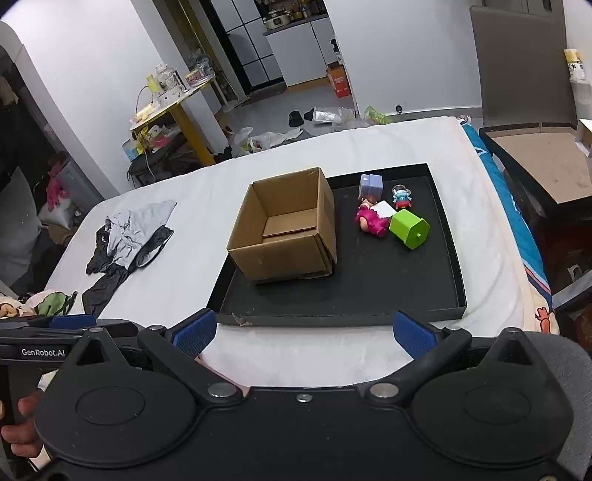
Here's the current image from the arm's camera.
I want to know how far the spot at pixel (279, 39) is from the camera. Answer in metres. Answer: 2.211 metres from the camera.
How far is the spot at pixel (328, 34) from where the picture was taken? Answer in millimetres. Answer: That's 2119 millimetres.
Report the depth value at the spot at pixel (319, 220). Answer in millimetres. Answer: It's 425 millimetres away.
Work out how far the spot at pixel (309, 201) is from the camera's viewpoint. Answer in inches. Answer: Approximately 22.9 inches.
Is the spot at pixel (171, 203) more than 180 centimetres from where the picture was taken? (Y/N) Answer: N
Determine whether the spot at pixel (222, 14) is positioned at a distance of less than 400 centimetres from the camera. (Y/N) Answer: Y
